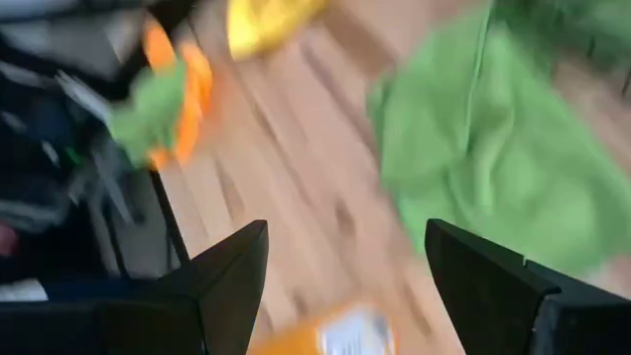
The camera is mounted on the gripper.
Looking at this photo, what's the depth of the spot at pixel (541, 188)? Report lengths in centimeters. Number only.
27

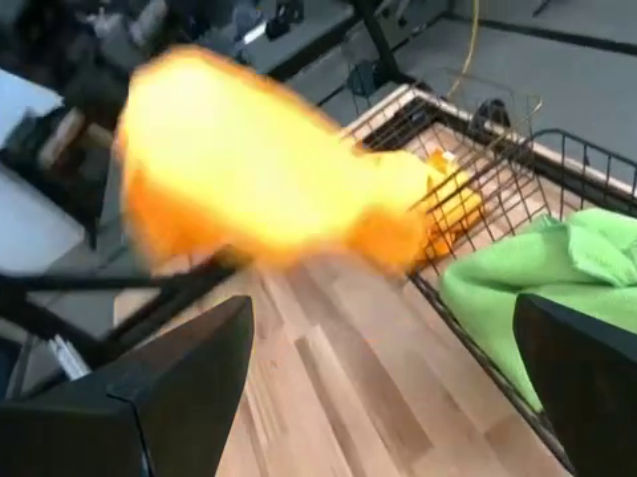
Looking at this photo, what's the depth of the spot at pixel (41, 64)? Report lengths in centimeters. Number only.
35

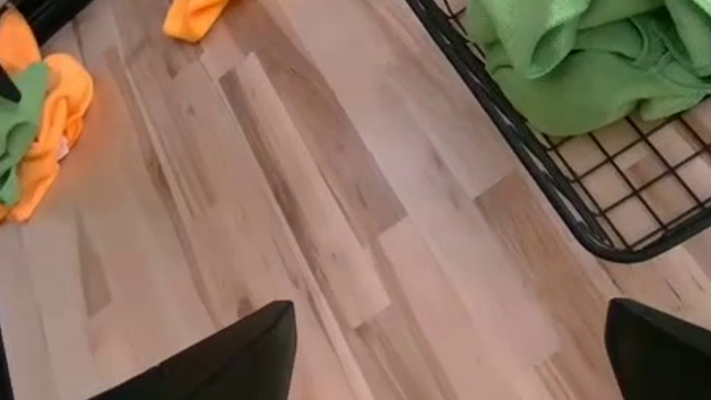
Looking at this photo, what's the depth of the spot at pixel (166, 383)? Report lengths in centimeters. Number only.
7

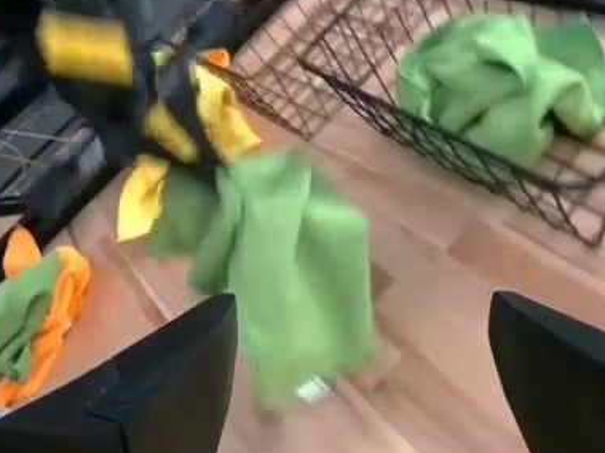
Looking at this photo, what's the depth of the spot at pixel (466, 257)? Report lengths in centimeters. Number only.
42

